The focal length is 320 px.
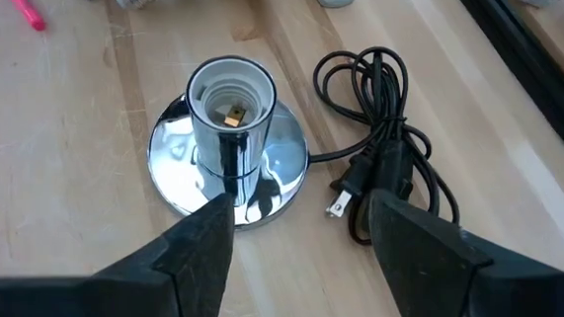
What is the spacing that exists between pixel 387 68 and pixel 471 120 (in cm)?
9.4

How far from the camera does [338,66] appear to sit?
23.9 centimetres

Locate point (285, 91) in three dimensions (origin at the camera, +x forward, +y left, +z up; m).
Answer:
(0.240, -0.003, 0.050)

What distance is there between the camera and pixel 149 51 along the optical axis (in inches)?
9.15

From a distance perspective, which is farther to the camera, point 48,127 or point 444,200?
point 444,200

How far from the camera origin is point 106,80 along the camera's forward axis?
0.217 metres

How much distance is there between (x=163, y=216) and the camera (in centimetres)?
19.0

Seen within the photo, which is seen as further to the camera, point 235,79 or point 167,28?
point 167,28

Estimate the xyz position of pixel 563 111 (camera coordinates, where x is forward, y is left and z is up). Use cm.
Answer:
(26.0, -22.1, 3.7)

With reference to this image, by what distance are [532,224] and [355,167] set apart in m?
0.141

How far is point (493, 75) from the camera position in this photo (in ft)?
0.919

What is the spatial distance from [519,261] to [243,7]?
0.261 meters

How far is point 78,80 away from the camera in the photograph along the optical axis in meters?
0.214

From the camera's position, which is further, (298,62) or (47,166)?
(298,62)

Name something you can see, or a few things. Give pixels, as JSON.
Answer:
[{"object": "shiny metal socket", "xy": [231, 126]}]

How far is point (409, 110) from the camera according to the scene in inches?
9.92

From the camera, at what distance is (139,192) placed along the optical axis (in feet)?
0.634

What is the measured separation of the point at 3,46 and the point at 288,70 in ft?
0.661
